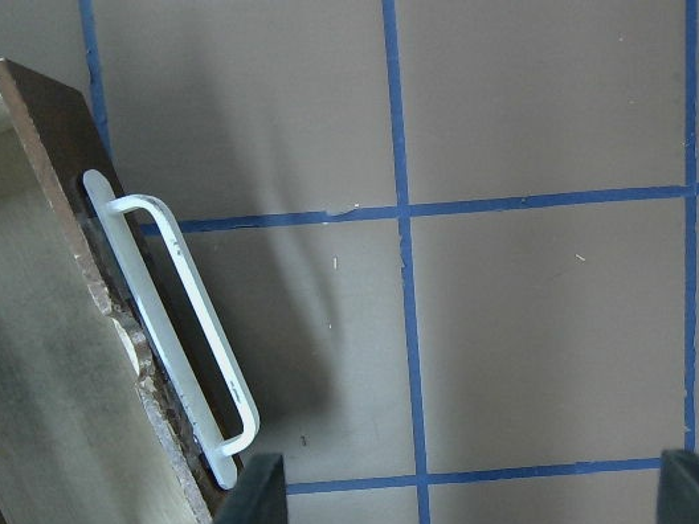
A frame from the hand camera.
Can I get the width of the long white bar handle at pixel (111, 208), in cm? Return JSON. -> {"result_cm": 3.7}
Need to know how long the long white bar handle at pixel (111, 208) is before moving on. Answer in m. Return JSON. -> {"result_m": 0.162}
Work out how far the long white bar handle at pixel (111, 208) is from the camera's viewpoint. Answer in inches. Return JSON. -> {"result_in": 13.8}
